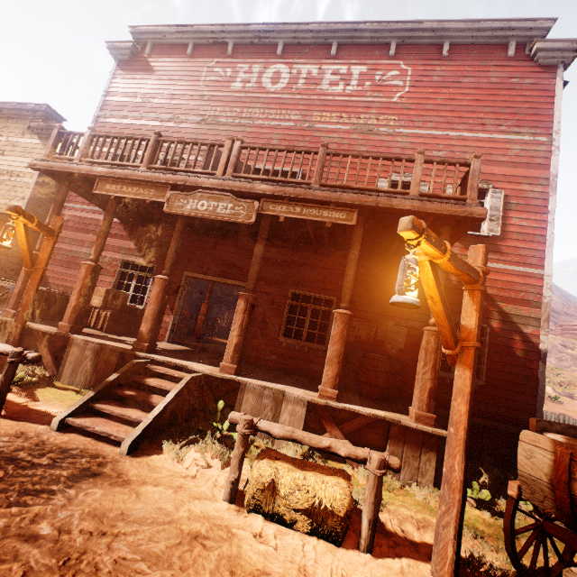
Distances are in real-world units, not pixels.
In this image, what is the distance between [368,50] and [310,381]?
1116 cm

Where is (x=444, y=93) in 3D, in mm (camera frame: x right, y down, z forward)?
(4977, -6211, 9180)

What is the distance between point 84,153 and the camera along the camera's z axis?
709 cm

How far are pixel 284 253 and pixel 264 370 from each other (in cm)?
360

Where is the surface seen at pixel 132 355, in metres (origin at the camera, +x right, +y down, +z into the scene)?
(-3.25, 1.40, 6.03)

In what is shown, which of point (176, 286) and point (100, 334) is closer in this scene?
point (100, 334)

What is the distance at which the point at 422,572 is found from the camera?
2811 mm

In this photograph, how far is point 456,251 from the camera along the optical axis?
26.6ft

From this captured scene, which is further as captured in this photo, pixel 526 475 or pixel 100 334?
pixel 100 334

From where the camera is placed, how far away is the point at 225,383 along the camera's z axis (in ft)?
18.9

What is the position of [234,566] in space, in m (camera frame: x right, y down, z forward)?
(-0.44, 2.29, 2.37)

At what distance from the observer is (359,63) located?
9953mm

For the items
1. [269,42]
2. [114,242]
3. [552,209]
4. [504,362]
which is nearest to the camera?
[504,362]

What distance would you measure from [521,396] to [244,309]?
711 cm

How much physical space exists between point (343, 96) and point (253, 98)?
3218mm

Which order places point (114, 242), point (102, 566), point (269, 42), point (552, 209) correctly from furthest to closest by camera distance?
point (269, 42) → point (114, 242) → point (552, 209) → point (102, 566)

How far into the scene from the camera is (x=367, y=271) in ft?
27.6

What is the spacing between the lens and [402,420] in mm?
4832

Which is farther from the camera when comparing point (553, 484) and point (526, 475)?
point (526, 475)

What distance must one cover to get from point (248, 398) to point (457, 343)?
3.70 metres

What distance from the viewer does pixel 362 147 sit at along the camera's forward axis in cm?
927

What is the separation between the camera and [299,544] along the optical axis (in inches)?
109

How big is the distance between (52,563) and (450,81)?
1312cm
